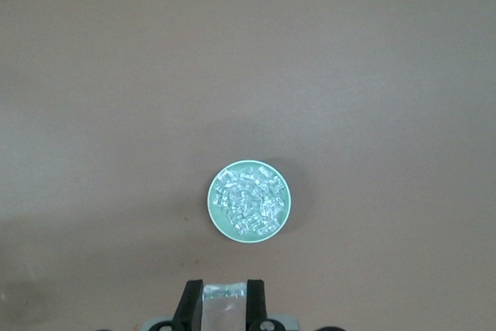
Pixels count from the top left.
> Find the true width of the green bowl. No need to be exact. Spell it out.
Thirteen centimetres.
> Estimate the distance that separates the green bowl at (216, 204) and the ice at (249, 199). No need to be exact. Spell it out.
Six centimetres.
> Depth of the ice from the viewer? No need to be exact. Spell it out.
Fifty-eight centimetres.
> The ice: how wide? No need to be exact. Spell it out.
Twelve centimetres.
